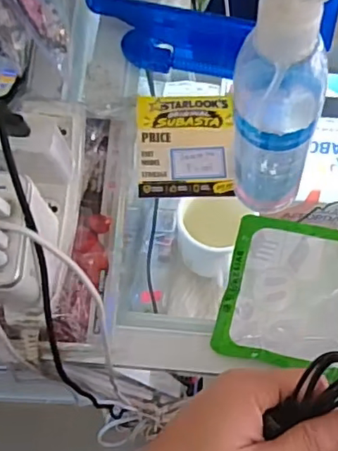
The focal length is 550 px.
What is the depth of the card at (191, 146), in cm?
40.2
